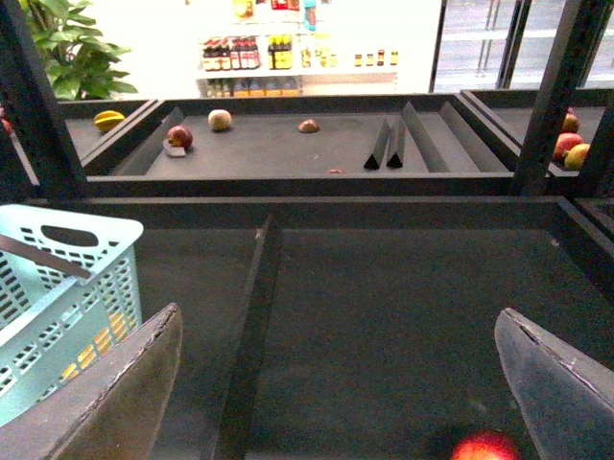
approach-axis distance from the jaw tips to the basket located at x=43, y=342: 19.9 cm
sideways and up-down end effector shift to the basket: 27.5 cm to the left / 21.6 cm down
